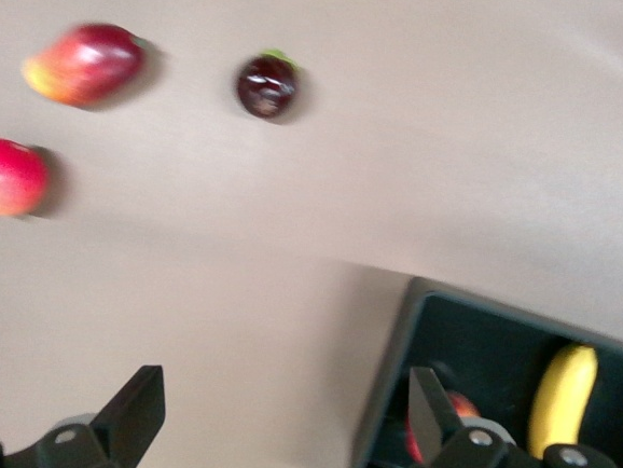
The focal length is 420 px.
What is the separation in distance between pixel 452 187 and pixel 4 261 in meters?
0.52

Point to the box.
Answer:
(391,400)

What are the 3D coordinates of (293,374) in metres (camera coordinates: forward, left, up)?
(0.473, 0.020, -0.159)

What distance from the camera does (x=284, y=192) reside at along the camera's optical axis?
1.471 ft

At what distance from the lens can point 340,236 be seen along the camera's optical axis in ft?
1.47

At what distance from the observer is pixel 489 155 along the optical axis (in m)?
0.42

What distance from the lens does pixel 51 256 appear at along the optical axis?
0.48 m

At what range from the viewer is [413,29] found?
41.6 cm

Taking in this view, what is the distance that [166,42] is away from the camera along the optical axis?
0.44 m

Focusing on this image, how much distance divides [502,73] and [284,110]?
0.22 m

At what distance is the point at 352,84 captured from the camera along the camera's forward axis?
1.403 ft

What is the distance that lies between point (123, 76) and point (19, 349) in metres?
0.35

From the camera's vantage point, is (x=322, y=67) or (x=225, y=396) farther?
(x=225, y=396)

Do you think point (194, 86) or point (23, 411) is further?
point (23, 411)

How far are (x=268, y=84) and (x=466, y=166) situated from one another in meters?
0.21

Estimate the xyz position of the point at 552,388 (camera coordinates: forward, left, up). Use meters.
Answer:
(0.419, -0.244, -0.157)

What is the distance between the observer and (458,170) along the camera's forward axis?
0.43 m

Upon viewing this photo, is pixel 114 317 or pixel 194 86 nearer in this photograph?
pixel 194 86
